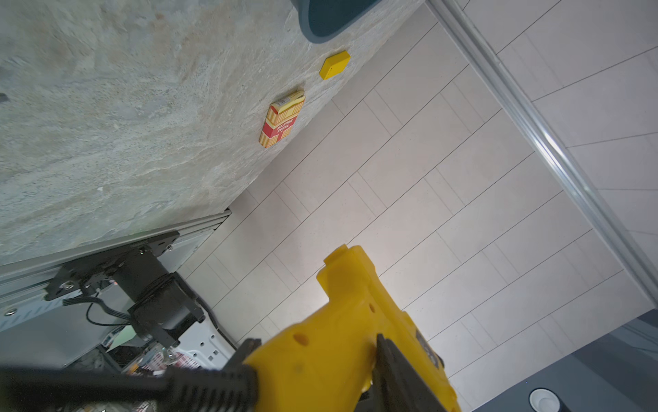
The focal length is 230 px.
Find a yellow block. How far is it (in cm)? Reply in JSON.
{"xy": [334, 65], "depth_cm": 37.5}
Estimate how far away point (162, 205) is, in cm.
35.2
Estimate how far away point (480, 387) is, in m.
0.719
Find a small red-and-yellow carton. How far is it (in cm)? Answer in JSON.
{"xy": [284, 109], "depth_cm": 36.6}
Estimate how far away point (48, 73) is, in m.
0.132
